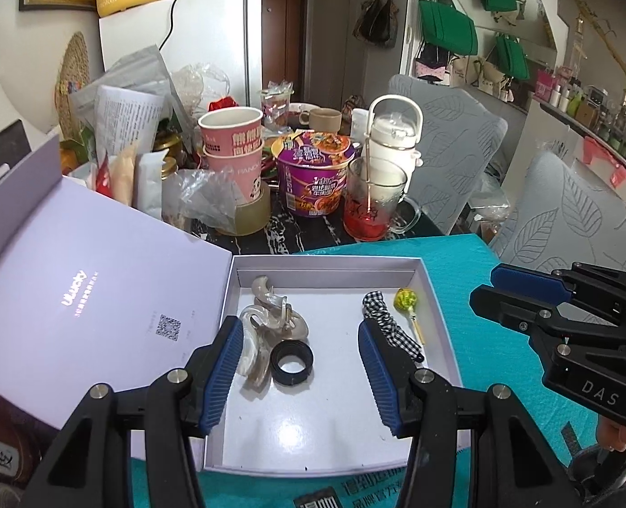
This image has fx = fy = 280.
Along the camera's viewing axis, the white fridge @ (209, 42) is 59.5 cm out.
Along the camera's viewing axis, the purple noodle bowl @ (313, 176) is 39.2 cm out.
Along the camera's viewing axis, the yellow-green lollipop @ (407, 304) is 30.9 cm out.
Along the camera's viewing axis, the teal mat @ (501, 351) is 28.1 cm out.
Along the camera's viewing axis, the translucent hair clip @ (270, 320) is 26.4 cm out.
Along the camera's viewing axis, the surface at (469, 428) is 6.3 cm out.
